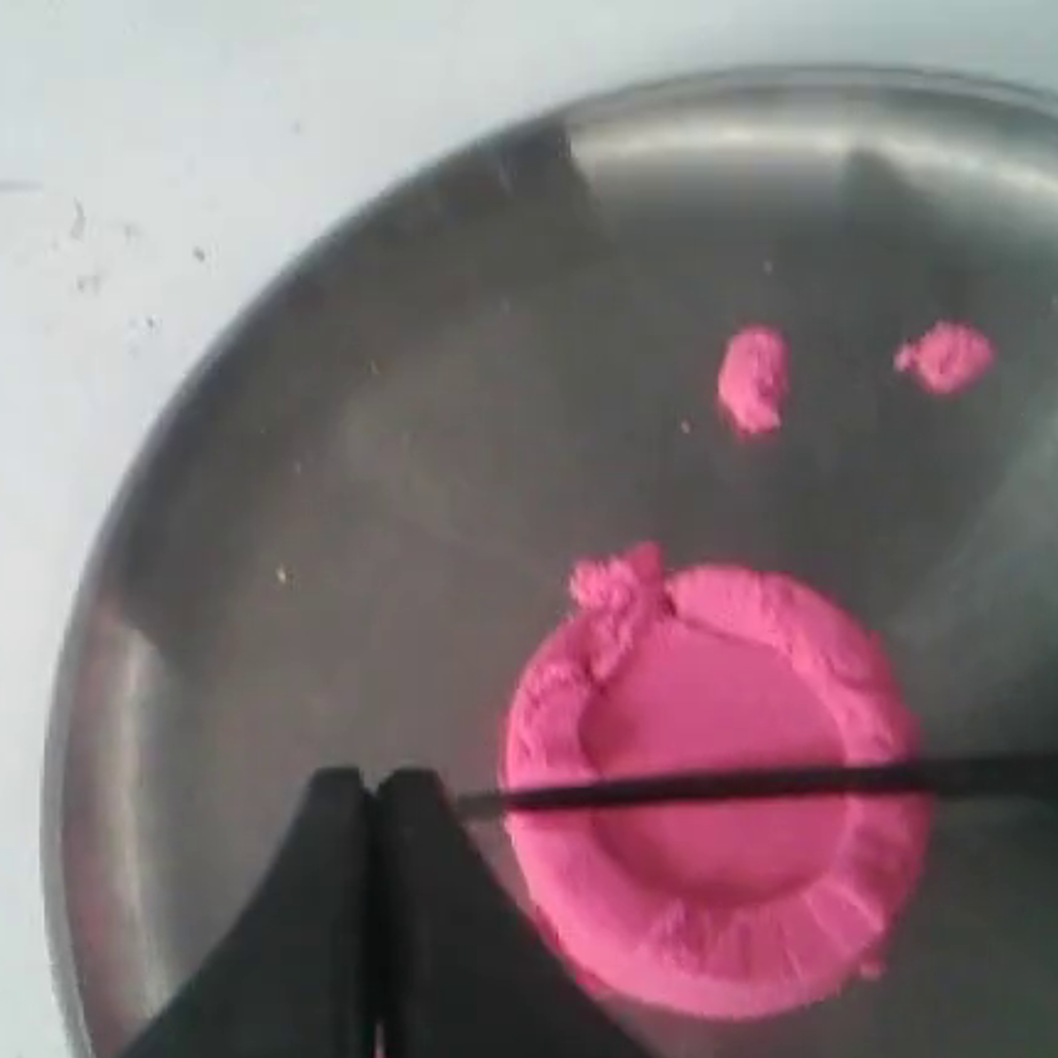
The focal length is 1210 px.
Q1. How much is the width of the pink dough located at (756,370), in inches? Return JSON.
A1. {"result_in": 0.5}

